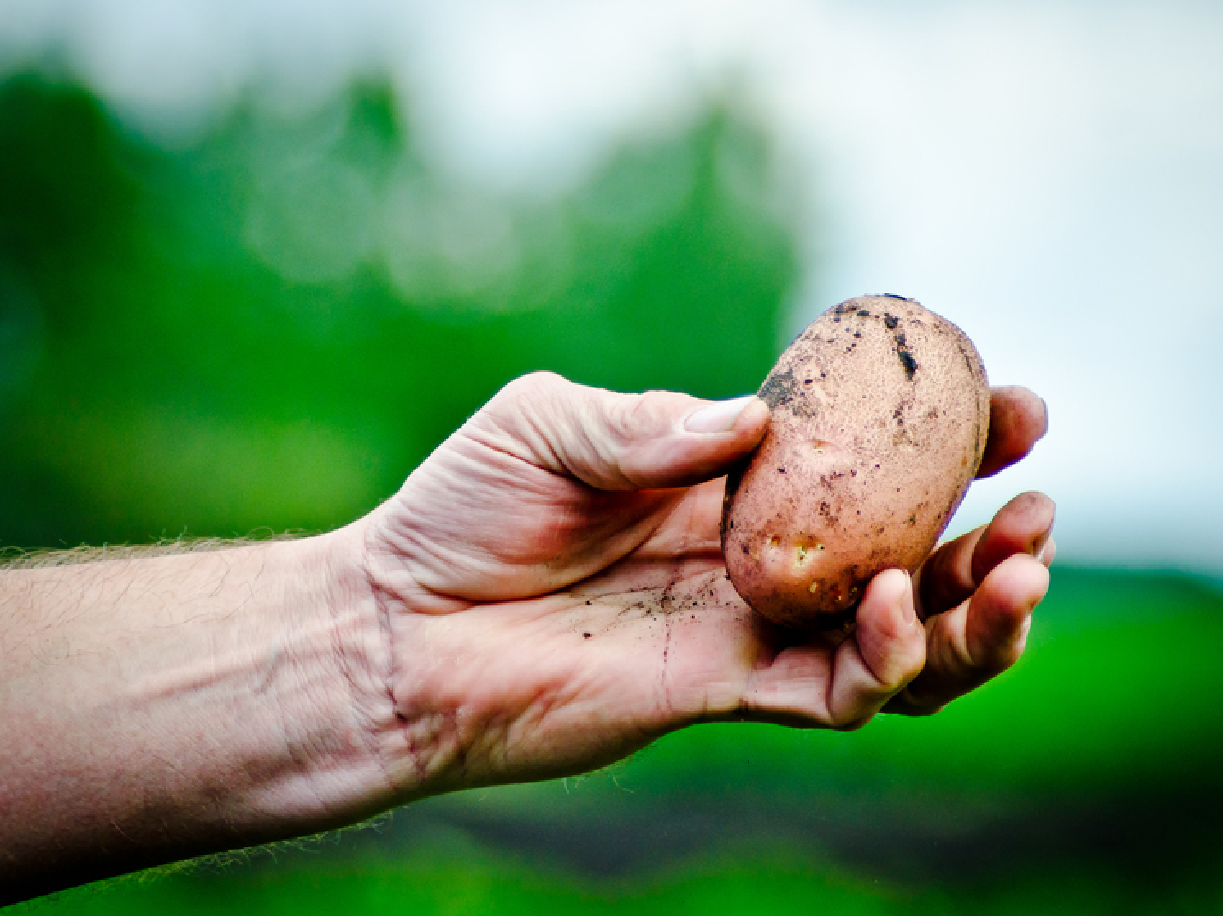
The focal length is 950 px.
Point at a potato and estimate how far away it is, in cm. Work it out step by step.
Pixel: (853, 458)
Edges: (768, 615), (932, 313)
Size in the image = √((932 - 768)² + (615 - 313)²) = 344 px
Physical size ≈ 8.2 cm
Depth = focal length · physical size / size in the image = 950 · 8.2 / 344 = 22.6 cm
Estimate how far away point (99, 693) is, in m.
0.27
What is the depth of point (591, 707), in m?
0.25
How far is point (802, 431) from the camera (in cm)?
22.8
